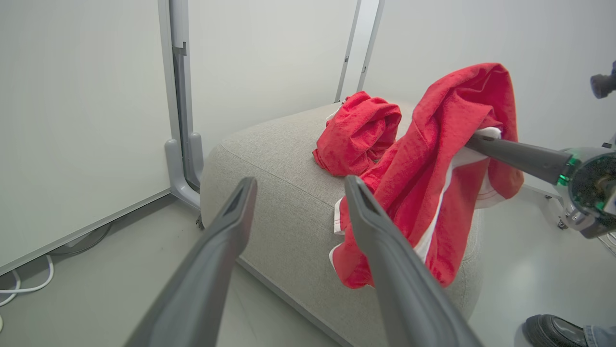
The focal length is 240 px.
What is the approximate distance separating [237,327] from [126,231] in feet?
1.46

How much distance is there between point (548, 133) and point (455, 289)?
114.9 cm

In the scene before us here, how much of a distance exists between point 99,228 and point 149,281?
250 millimetres

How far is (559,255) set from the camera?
0.86 meters

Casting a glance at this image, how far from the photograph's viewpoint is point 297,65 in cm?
105.2

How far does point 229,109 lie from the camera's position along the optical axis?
2.713 feet

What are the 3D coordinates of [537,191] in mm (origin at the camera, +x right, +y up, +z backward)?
(1332, -142, -1308)

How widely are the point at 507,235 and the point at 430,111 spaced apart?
1058mm

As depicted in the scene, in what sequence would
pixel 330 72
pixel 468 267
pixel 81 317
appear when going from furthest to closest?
1. pixel 330 72
2. pixel 81 317
3. pixel 468 267

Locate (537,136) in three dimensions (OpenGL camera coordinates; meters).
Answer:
(1.033, 0.137, -1.011)

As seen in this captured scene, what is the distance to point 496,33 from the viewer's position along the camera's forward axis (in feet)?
3.20

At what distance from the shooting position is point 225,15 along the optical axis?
0.66 meters

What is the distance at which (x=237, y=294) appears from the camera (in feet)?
1.82

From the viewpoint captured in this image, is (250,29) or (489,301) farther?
(250,29)

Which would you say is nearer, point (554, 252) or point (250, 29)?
point (250, 29)

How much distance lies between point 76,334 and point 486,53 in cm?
162.7

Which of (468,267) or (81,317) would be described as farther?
(81,317)

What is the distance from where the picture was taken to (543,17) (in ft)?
2.84

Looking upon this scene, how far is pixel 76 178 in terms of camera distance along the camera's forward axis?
505mm

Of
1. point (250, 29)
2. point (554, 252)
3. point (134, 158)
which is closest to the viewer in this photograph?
point (134, 158)

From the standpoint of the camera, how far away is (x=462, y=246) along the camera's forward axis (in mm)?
217

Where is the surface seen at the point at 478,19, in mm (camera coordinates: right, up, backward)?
(750, 654, -994)

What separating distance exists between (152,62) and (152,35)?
2.39 inches
